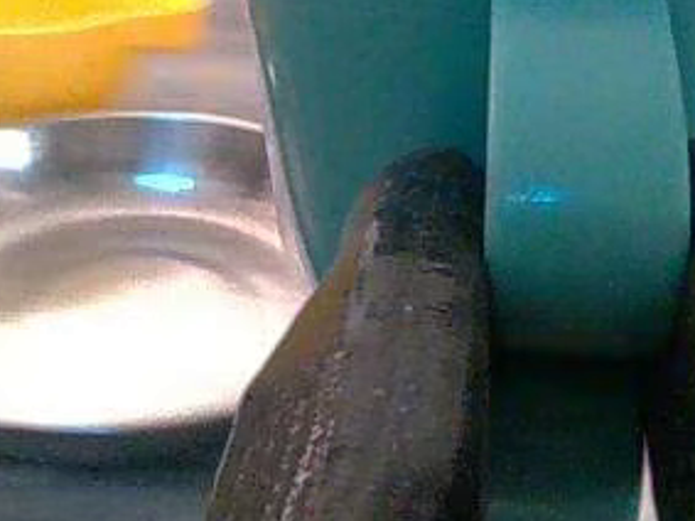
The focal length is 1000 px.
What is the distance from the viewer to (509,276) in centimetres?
7.1

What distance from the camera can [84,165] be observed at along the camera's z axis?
34.0 centimetres

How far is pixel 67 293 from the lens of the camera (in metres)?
0.303

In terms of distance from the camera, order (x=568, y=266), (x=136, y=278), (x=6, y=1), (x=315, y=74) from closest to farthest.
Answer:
(x=568, y=266) → (x=315, y=74) → (x=136, y=278) → (x=6, y=1)

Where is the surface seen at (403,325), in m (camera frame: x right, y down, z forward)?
(0.004, 0.004, 0.065)

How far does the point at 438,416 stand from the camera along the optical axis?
0.060 metres

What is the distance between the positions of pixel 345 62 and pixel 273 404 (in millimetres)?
49

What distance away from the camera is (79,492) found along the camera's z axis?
0.247 metres

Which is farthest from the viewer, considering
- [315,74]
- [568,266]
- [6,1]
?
[6,1]

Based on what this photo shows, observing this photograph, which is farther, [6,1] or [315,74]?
[6,1]

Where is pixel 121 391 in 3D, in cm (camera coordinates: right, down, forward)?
(-5.7, 3.3, 27.0)

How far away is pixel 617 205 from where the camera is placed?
68 millimetres

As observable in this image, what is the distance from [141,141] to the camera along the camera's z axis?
34.7 centimetres

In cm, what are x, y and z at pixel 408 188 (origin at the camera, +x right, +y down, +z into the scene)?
(0.5, -0.6, 8.0)

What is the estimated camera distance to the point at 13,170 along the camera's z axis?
330 millimetres

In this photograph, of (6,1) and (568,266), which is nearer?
(568,266)

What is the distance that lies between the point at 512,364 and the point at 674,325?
1.3cm

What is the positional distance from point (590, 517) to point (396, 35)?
0.155 ft

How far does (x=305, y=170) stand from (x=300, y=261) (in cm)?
1.9

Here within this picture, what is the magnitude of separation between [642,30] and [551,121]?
0.013m

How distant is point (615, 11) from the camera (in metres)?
0.079
